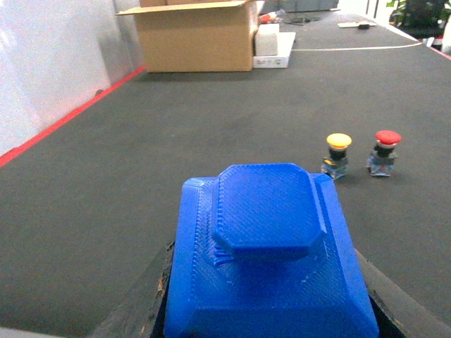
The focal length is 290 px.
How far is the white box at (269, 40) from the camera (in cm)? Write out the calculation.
Actual span ≈ 8.9 cm
Edges: (255, 40), (277, 40)
Apparent span = 277 − 255 = 22 px
Distance = focal length × actual span ÷ apparent span = 290 × 8.9 ÷ 22 = 117.3 cm
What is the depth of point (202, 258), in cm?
6.9
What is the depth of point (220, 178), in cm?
7.4
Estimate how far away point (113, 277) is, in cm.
39.7
